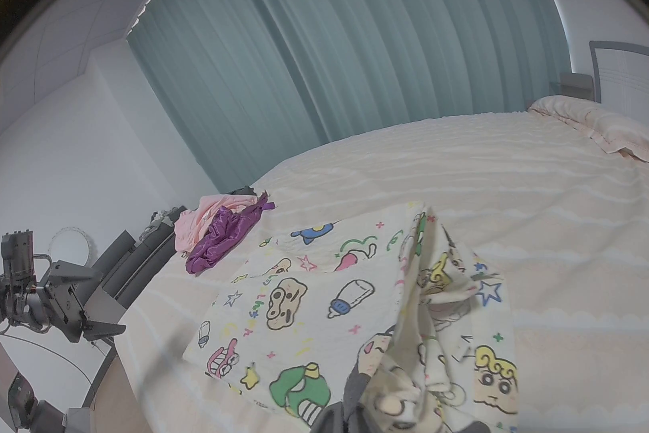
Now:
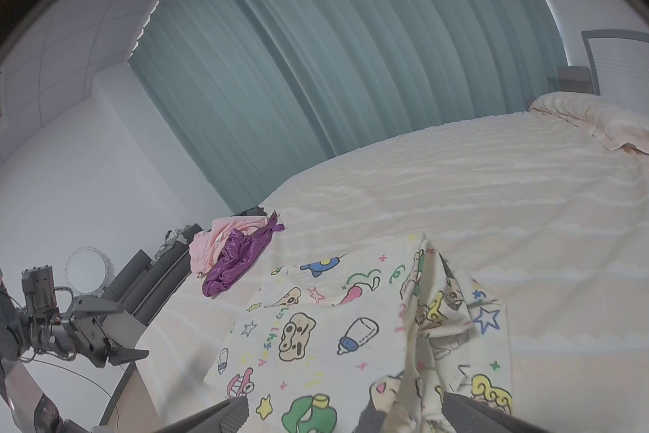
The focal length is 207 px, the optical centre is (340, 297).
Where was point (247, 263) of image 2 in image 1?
[234, 240]
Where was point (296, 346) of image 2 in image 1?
[285, 313]
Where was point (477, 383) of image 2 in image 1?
[480, 354]
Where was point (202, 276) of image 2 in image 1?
[186, 255]
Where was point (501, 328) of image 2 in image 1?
[503, 301]
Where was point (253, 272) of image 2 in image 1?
[241, 248]
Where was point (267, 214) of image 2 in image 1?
[257, 194]
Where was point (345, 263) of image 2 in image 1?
[340, 230]
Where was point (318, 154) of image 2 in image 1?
[313, 142]
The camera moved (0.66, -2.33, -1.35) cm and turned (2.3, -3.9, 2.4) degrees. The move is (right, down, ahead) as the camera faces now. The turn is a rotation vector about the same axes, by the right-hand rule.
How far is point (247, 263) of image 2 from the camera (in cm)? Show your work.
In image 1: (234, 240)
Lens distortion: too large to triangulate
Depth ≈ 48.0 cm
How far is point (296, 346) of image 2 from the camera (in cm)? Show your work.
In image 1: (285, 313)
Lens distortion: small
Corrected for the turn = (285, 313) rotated by (-2.3, 3.9, -2.4) degrees = (301, 323)
Parallax in y = 323 − 346 = -23 px
Pixels from centre = 323 − 297 = 26 px
Depth = (focal length × move down − pixels from centre × move ahead) ÷ parallax = (207 × (-2.33) − 26 × (-1.35)) ÷ (-23) = (-482.31 − (-35.1)) ÷ (-23) = -447.21 ÷ (-23) = 19.4 cm
